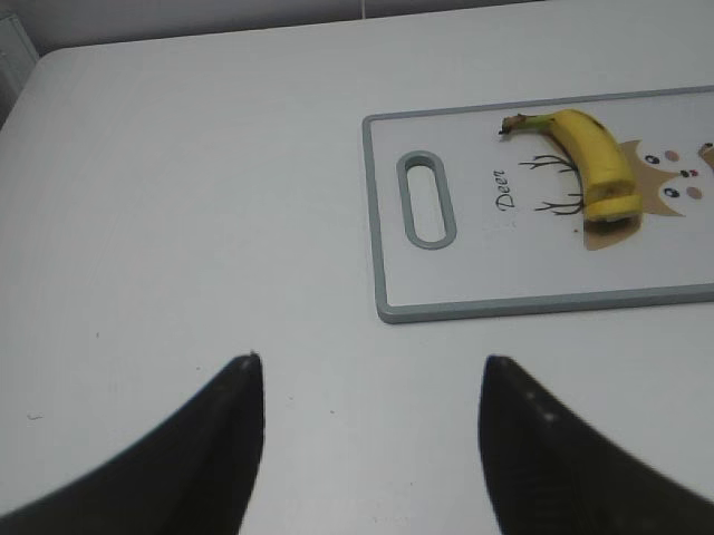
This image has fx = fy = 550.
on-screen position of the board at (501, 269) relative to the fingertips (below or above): Above
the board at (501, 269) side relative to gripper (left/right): Right
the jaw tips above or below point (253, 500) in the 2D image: Above
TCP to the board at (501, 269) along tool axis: 10.9 inches
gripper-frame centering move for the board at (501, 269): Right 4.0 inches / down 3.3 inches
